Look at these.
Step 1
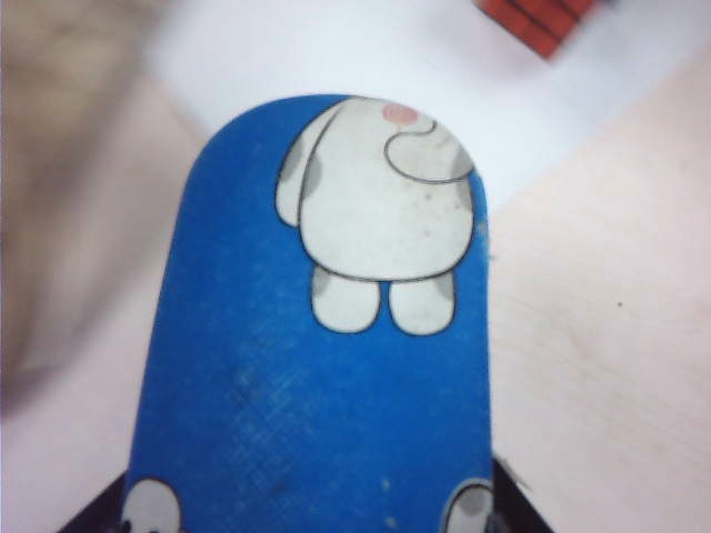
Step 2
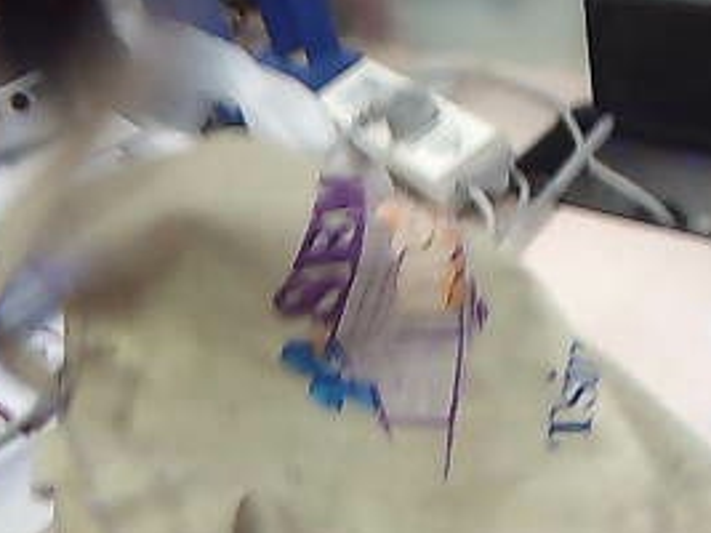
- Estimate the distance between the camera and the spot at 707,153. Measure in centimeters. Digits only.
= 77.8
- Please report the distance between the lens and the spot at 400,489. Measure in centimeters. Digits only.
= 52.3
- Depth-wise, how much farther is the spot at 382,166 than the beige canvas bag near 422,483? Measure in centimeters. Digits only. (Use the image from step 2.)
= 29.6
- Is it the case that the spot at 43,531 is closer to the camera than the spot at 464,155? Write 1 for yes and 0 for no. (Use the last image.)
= 1
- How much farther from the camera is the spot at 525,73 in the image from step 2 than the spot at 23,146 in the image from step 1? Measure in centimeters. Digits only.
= 70.1
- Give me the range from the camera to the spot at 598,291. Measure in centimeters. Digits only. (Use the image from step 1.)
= 26.3
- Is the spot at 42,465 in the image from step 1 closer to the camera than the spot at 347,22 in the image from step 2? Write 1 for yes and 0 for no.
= 1
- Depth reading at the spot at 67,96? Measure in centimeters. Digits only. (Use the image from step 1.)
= 24.4
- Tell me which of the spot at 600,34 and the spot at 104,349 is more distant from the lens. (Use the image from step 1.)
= spot at 600,34
